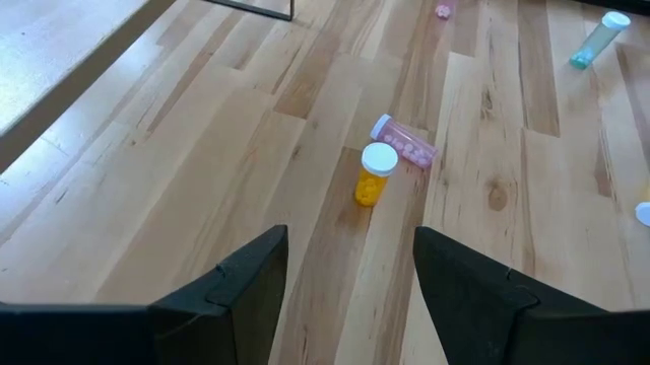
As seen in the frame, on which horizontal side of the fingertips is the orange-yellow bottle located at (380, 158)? right
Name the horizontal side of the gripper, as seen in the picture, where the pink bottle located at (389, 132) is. right
